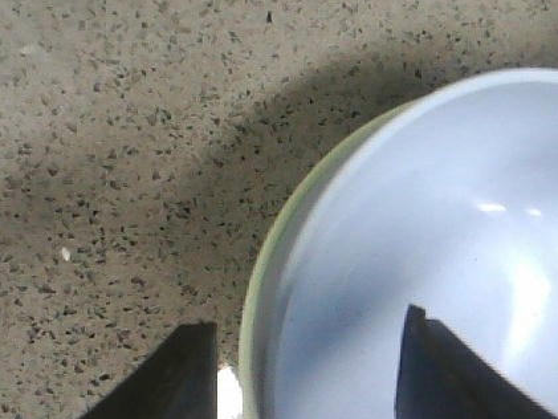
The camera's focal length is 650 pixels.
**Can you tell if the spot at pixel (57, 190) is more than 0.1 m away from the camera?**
Yep

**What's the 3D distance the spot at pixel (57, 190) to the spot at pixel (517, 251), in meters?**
Around 0.147 m.

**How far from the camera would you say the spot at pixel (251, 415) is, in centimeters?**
The camera is 15.2 cm from the spot at pixel (251, 415).

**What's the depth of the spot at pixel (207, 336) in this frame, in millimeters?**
It's roughly 110 mm from the lens.

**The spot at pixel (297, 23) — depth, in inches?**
8.3 in or so.

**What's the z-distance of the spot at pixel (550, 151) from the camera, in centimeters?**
Looks like 17.9 cm.

